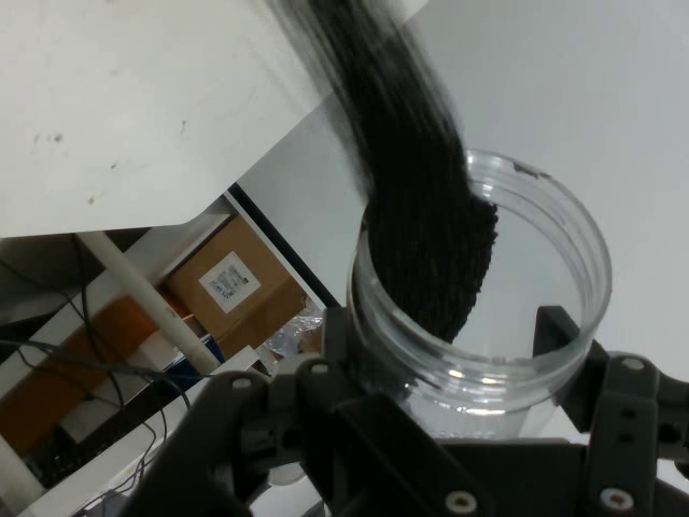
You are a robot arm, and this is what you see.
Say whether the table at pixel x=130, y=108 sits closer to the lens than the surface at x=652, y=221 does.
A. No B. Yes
B. Yes

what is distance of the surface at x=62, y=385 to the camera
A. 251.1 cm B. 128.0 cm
B. 128.0 cm

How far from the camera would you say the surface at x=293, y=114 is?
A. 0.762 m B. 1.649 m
A. 0.762 m

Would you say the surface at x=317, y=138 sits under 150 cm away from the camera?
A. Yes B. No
A. Yes

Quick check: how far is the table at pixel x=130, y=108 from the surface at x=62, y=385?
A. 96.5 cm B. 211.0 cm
A. 96.5 cm

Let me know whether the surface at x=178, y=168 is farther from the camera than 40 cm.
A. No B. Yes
B. Yes

